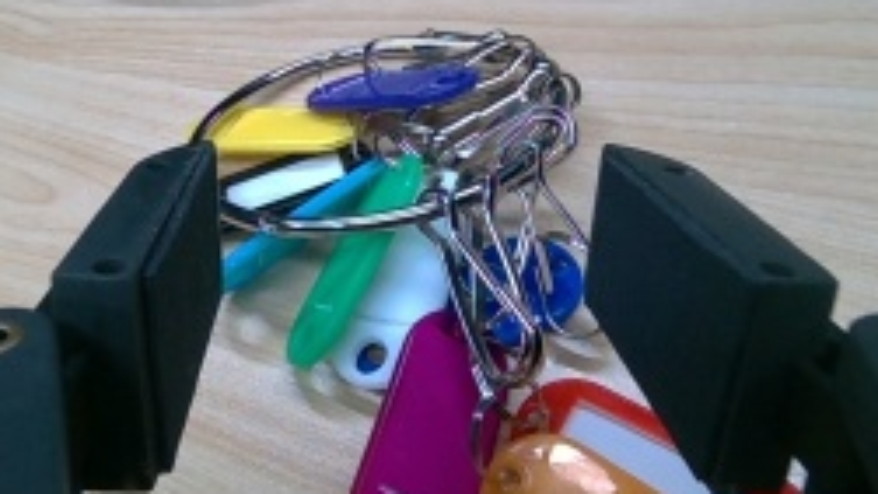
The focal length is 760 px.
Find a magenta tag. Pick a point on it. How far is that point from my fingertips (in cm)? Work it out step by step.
Where the fingertips would meet: pixel (405, 219), depth ≈ 11.2 cm
Magenta tag: pixel (414, 488), depth ≈ 12.0 cm
Forward = object depth - fingertip depth = 12.0 - 11.2 = 0.8 cm
Right of the fingertips ≈ 0.2 cm
Down from the fingertips ≈ 4.3 cm
Distance = √(forward² + right² + down²) = √(0.8² + 0.2² + 4.3²) = 4.4 cm
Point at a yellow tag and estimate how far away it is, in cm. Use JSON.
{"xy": [278, 131], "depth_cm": 18.9}
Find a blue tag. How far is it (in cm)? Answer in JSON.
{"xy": [425, 85], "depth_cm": 17.8}
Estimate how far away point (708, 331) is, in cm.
7.7
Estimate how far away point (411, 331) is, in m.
0.134
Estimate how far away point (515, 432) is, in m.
0.125
